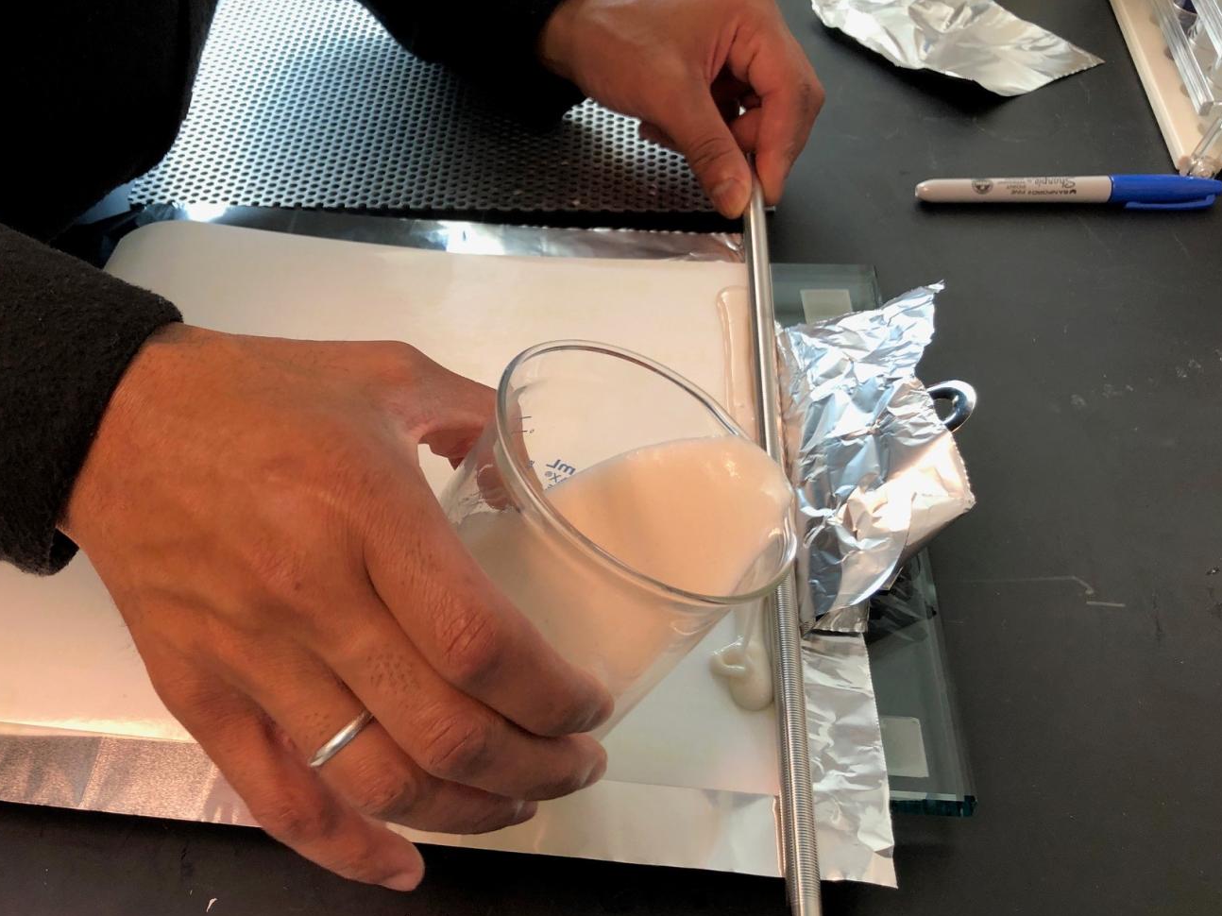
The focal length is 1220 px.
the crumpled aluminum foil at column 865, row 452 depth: 45.1cm
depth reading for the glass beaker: 35.1cm
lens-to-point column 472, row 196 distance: 58.8cm
